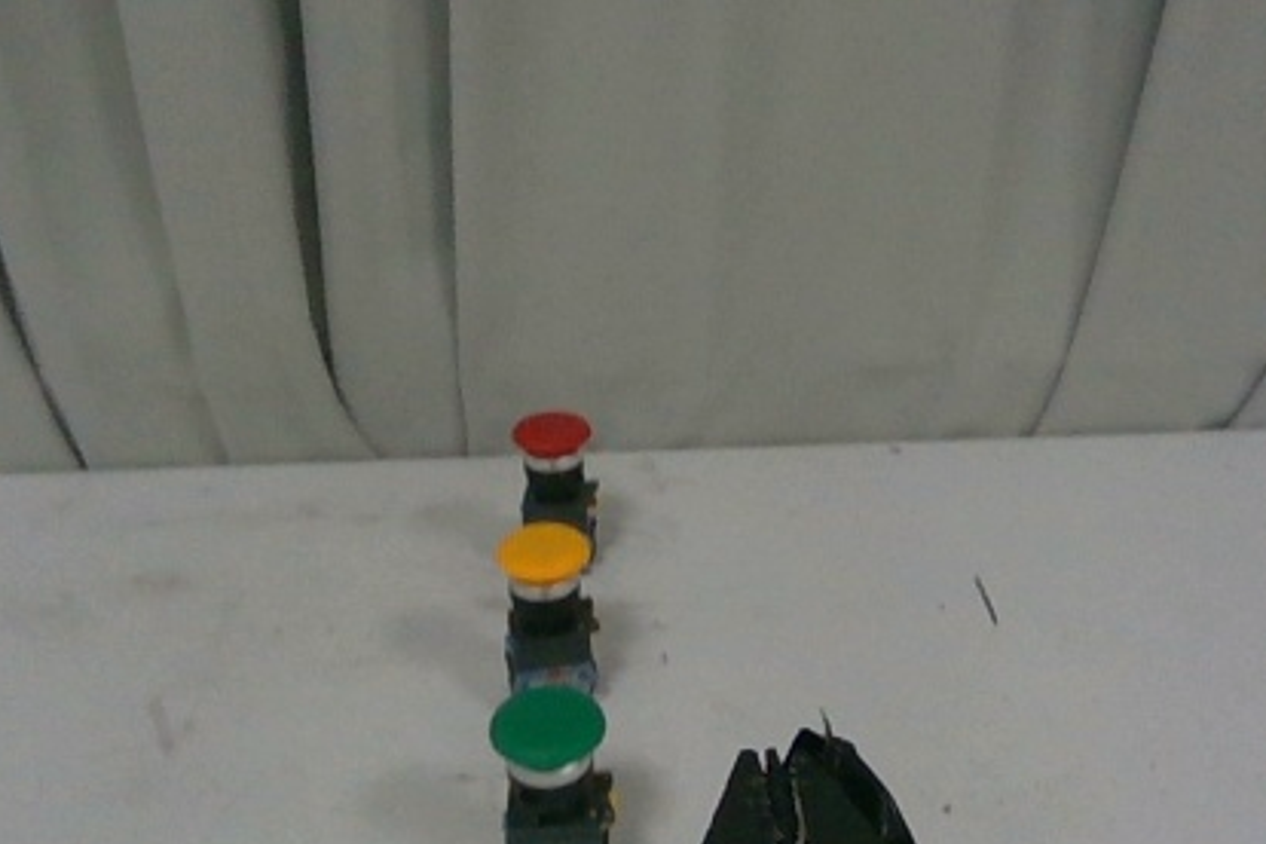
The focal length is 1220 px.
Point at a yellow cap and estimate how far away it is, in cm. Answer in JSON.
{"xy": [542, 555], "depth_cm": 49.1}
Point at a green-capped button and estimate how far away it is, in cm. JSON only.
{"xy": [548, 729], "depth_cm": 40.2}
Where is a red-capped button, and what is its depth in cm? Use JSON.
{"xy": [555, 432], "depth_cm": 58.2}
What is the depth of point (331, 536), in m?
0.654
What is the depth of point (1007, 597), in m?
0.583
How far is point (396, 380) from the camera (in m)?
0.684
